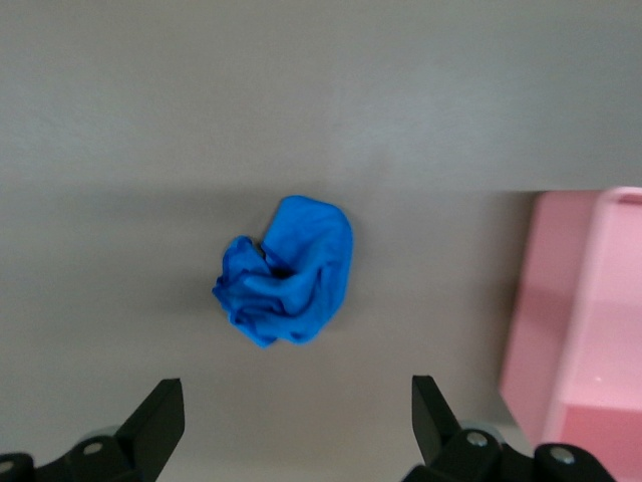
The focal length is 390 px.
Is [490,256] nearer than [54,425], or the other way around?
[490,256]

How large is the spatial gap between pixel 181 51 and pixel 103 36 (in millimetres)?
69

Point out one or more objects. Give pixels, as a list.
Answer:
- cloth (289, 271)

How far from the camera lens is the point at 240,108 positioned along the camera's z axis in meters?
0.350

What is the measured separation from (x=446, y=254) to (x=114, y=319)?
339 millimetres

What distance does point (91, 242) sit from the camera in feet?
1.233

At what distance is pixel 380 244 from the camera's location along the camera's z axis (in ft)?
1.232

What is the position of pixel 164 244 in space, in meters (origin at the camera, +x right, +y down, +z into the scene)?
(-0.155, 0.002, 0.376)

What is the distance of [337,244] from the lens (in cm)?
34.0

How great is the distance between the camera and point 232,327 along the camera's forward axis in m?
0.394

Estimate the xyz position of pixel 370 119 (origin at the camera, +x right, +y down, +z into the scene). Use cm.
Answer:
(4.3, -11.1, 35.1)

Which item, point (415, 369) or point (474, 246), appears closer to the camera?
point (474, 246)

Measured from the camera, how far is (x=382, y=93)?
0.347 metres

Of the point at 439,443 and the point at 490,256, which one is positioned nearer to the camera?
the point at 439,443

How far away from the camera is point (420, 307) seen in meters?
0.387

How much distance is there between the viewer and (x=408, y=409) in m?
0.410

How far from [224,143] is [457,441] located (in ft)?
1.043

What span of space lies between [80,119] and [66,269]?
0.146 m
